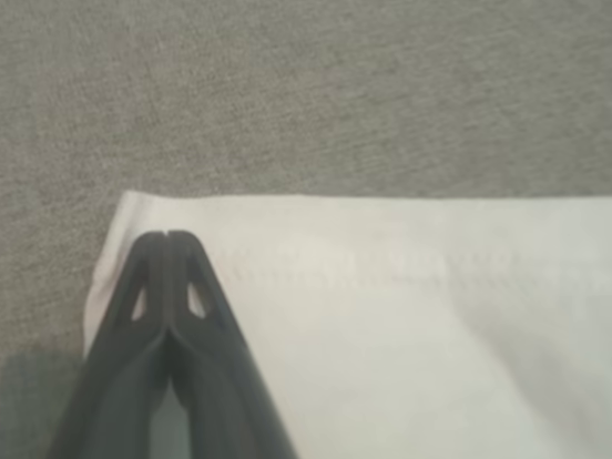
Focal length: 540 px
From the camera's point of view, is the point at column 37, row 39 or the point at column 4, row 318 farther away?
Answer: the point at column 37, row 39
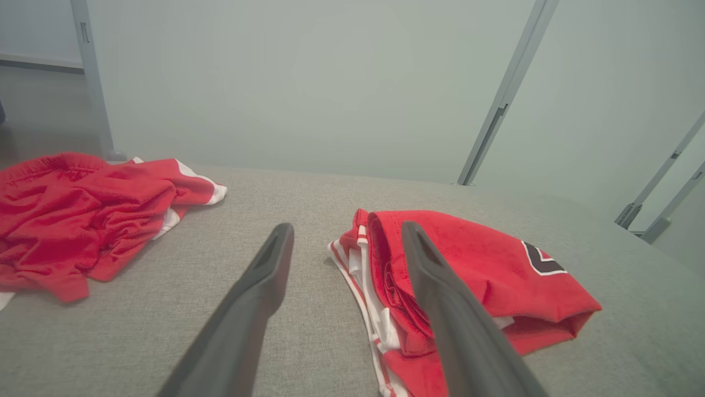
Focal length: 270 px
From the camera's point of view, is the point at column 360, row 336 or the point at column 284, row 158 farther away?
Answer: the point at column 284, row 158
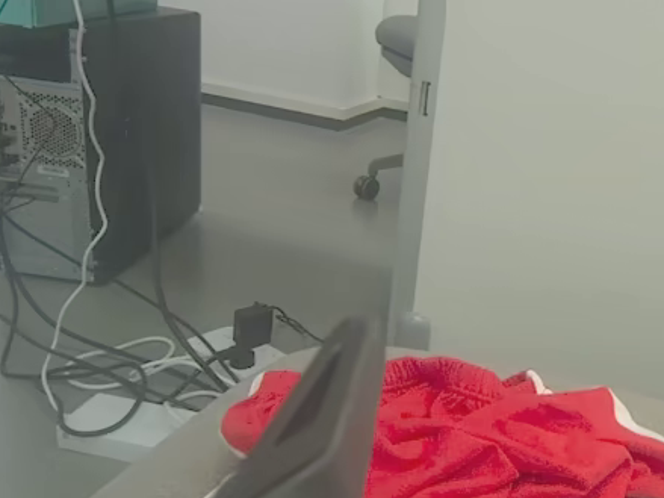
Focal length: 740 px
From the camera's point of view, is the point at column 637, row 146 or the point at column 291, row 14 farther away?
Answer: the point at column 291, row 14
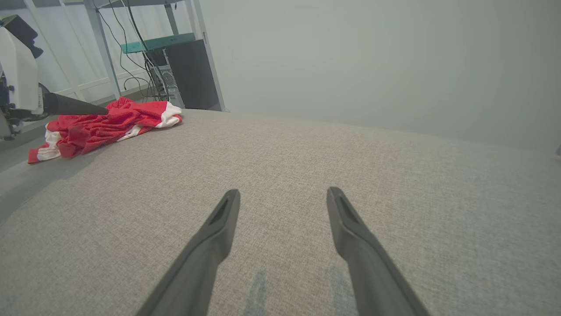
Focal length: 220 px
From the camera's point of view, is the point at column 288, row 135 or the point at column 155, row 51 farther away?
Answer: the point at column 155, row 51
